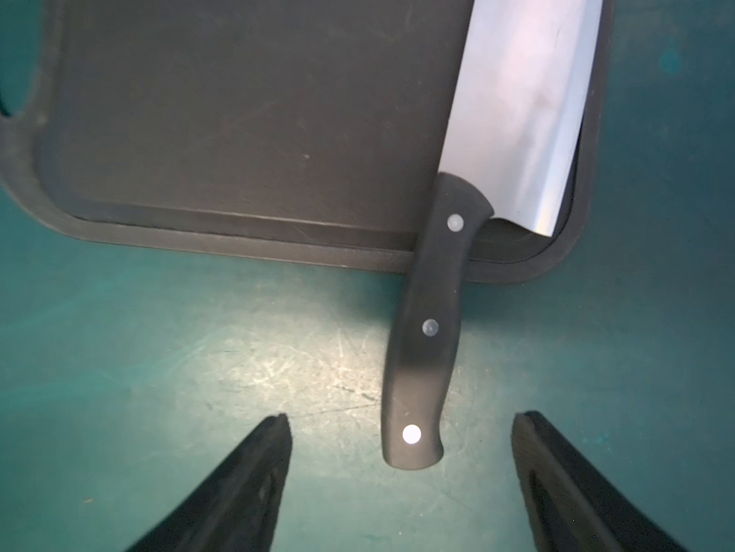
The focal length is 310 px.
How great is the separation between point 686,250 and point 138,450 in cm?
30.9

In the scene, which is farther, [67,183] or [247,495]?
[67,183]

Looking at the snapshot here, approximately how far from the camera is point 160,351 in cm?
17.3

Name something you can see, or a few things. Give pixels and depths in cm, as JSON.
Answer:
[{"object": "knife", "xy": [450, 224], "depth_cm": 14.3}]

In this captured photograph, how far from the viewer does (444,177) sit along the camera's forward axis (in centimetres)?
15.0

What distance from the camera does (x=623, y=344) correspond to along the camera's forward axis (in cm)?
15.6

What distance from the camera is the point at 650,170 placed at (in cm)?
15.0

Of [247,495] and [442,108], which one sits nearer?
[247,495]

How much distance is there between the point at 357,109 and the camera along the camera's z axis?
0.158 meters

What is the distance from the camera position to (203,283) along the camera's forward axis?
169mm

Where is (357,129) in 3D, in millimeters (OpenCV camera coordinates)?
(-4, -70, 159)

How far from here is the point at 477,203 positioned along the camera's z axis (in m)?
0.146

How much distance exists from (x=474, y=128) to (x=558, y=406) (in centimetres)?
14.5

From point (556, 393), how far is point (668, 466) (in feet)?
0.244

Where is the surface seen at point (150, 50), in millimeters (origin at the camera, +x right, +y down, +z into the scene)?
(-108, -106, 163)

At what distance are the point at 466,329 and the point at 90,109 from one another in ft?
0.720

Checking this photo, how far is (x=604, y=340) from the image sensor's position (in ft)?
0.515
